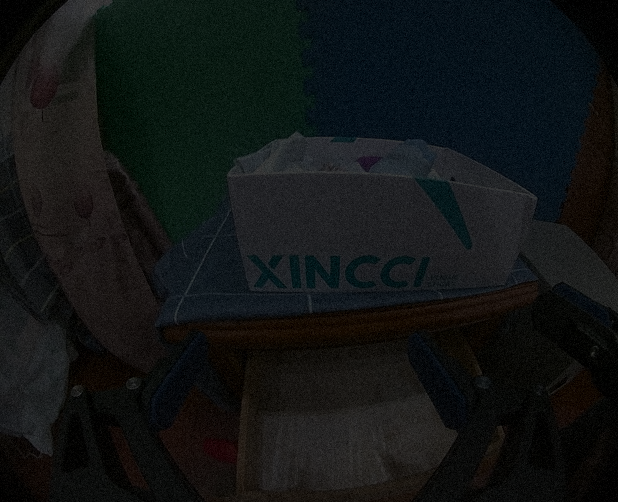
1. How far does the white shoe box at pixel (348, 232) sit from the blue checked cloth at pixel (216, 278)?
Around 14.7 centimetres
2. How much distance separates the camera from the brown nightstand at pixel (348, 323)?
Around 20.2 centimetres
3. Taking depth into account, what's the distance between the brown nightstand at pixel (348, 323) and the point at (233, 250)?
Around 17.0 centimetres
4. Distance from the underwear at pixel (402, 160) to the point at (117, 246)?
Around 63.3 centimetres
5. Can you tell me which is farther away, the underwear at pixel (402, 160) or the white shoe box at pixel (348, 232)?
The underwear
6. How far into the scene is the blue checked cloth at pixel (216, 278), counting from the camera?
Around 24.1 centimetres
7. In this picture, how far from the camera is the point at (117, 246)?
Around 46.1 centimetres
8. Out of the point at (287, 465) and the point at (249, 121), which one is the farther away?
The point at (249, 121)
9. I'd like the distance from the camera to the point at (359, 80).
Around 40.7 centimetres
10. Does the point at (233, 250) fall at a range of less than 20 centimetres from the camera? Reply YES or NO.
NO
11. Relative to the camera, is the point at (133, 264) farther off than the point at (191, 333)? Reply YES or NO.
YES
